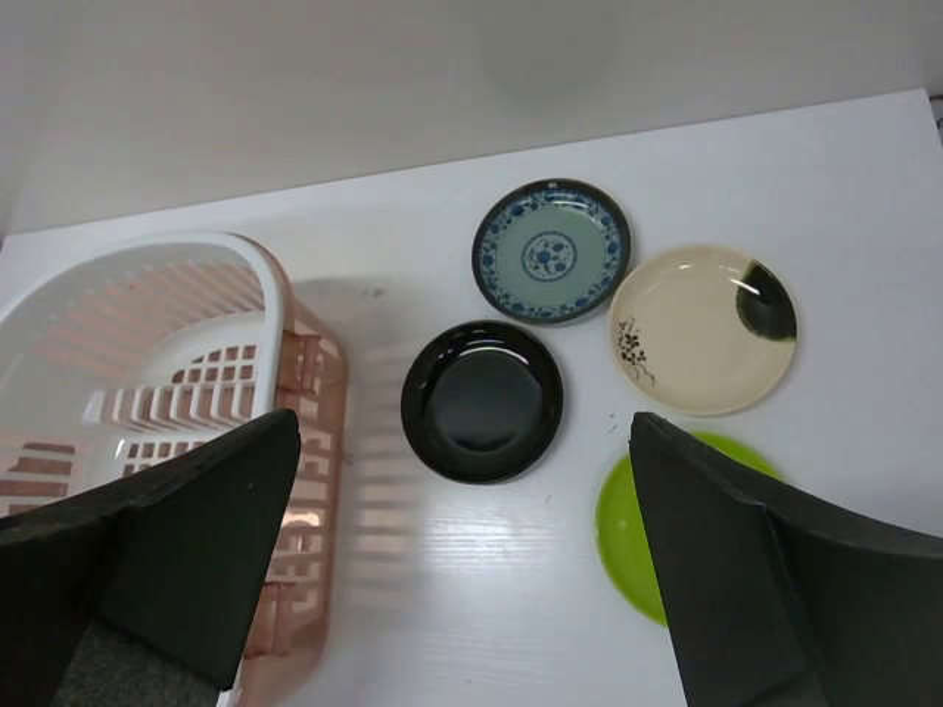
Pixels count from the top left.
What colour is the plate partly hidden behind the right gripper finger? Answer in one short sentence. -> The plate is bright green.
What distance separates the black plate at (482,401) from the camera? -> 529 millimetres
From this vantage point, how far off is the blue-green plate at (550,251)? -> 562 millimetres
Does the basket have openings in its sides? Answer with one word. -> Yes
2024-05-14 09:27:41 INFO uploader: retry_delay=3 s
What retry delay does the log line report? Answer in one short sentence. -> The retry delay is 3 s.
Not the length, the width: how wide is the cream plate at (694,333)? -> 150 millimetres
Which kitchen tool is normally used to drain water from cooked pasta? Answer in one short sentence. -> A colander is normally used to drain pasta.
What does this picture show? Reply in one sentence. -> Four differently coloured plates lie on a white table beside a plastic basket, with dark gripper fingers in the foreground.
